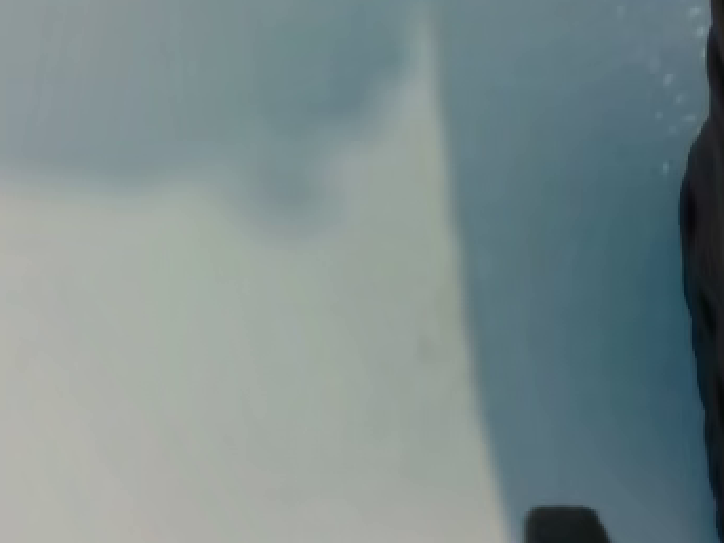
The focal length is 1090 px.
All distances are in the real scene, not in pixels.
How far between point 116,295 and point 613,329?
0.120m

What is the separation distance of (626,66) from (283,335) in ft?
0.363

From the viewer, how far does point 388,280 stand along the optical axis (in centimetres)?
26.0

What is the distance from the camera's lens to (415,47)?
26.4cm

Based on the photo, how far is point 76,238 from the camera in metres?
0.249

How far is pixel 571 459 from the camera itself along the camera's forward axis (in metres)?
0.266

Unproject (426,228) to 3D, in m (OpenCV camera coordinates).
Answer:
(0.016, -0.010, 0.263)

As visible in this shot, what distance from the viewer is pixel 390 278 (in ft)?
0.855

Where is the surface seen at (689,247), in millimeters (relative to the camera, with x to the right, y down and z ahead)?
(80, -6, 263)

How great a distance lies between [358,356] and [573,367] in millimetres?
54

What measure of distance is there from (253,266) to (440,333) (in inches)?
1.87

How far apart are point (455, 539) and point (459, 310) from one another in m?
0.054

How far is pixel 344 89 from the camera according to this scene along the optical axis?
0.855ft

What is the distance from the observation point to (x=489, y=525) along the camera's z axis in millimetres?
262

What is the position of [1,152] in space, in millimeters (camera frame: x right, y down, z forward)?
(-80, -27, 247)

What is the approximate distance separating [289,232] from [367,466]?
0.058m

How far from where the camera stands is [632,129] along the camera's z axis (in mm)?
273

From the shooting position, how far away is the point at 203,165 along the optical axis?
0.254m
